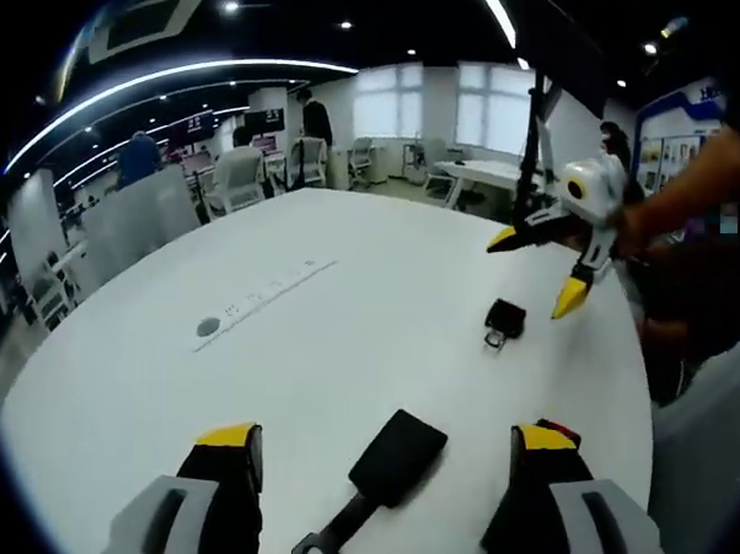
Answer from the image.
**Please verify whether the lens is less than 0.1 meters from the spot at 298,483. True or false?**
false

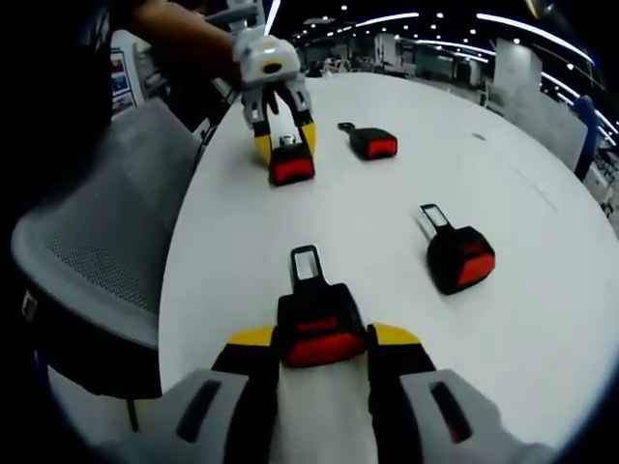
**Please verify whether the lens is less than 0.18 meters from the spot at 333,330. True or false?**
true

